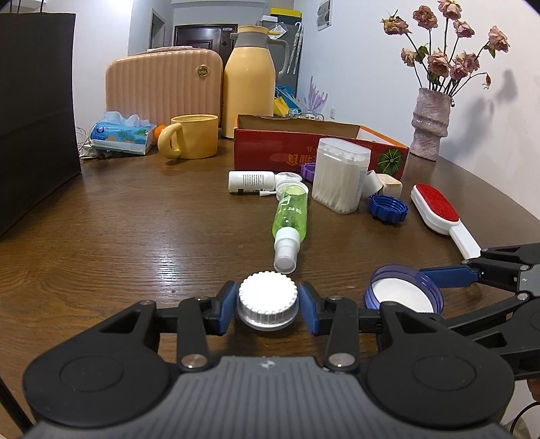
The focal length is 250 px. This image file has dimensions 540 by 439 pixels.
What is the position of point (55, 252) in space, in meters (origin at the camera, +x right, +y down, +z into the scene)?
(-0.223, 0.029, 0.192)

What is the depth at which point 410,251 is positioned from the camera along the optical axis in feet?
0.804

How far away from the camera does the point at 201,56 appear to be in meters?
0.482

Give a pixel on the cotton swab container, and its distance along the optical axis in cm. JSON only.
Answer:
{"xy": [339, 179], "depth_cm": 28.7}

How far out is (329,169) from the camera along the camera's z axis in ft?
0.961

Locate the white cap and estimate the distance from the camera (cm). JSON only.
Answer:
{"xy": [268, 301], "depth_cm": 14.0}

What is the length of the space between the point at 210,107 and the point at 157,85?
0.482ft

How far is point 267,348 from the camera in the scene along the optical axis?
14.4 centimetres

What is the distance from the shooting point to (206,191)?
33.1cm

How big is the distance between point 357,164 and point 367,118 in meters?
1.413

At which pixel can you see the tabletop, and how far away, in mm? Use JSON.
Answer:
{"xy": [135, 236], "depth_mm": 232}

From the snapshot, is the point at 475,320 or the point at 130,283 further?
the point at 130,283

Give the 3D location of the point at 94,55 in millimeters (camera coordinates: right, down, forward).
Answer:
(-1891, -1836, 1754)

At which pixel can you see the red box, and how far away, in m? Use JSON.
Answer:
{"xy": [304, 149], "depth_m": 0.394}

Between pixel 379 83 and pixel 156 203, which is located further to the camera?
pixel 379 83

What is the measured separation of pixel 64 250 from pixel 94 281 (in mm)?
75

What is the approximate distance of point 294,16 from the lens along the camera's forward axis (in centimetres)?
236.7

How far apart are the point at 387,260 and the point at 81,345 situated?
24.7 centimetres

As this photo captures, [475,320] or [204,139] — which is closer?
[475,320]

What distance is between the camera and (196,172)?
39.5 centimetres

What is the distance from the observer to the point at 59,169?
317 millimetres
